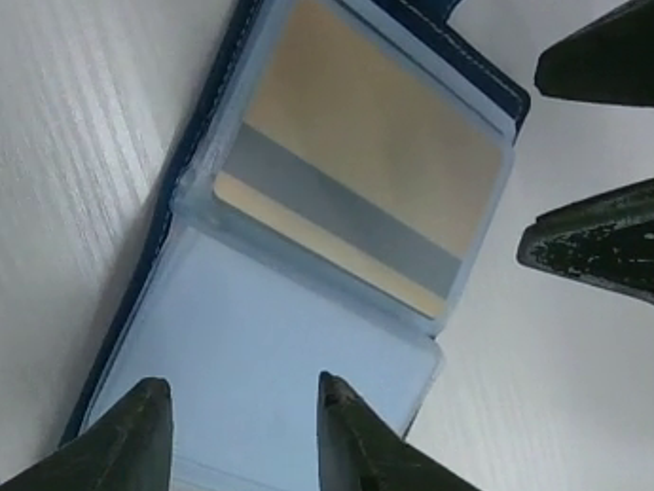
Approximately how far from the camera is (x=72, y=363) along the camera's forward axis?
168 mm

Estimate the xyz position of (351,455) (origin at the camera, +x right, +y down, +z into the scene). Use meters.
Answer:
(0.003, 0.029, 0.102)

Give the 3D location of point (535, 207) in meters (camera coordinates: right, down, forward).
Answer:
(0.069, -0.012, 0.259)

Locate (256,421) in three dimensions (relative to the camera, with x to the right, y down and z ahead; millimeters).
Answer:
(-19, 46, 191)

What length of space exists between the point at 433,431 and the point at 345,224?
0.280 ft

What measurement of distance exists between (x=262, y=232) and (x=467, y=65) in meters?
0.086

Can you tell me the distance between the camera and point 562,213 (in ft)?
0.545

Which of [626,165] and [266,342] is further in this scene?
[626,165]

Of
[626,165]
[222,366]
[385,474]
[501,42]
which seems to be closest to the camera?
[385,474]

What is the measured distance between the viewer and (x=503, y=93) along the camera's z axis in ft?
0.786

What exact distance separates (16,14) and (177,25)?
37 millimetres

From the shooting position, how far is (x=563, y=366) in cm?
28.1

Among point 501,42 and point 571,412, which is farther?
point 571,412

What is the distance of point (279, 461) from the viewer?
19.8 centimetres

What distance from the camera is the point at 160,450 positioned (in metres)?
0.128

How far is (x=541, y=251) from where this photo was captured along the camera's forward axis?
0.554 ft

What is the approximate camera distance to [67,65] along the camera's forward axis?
6.31 inches

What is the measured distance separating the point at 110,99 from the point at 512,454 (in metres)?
0.190

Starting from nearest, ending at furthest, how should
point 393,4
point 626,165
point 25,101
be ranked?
point 25,101
point 393,4
point 626,165

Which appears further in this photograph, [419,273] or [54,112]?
[419,273]

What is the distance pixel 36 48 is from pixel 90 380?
0.076 meters

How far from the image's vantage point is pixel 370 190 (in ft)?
0.667
